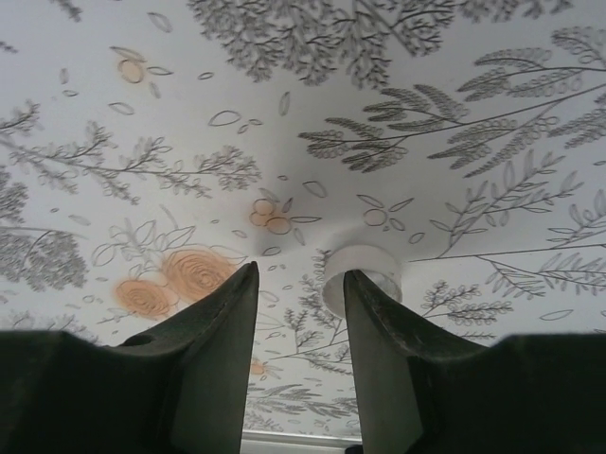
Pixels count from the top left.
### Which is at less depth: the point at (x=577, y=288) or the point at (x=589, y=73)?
The point at (x=589, y=73).

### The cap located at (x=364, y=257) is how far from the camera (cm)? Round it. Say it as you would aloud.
Fourteen centimetres.

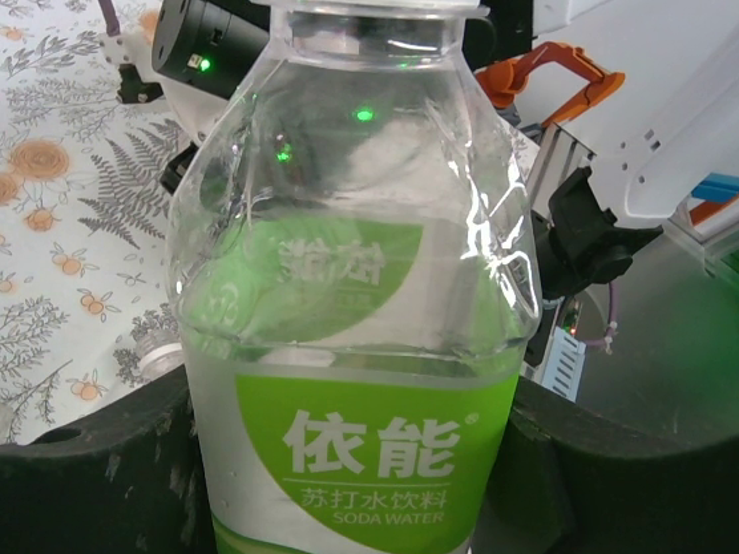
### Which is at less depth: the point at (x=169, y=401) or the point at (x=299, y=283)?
The point at (x=299, y=283).

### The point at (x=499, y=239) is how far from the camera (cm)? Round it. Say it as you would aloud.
Eight centimetres.

